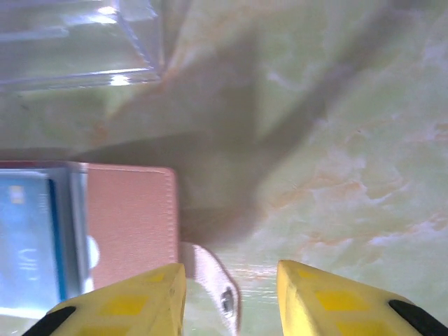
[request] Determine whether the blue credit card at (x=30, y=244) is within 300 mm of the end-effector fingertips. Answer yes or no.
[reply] Yes.
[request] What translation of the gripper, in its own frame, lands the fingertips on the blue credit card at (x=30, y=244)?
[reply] Left by 122 mm / down by 40 mm / forward by 61 mm.
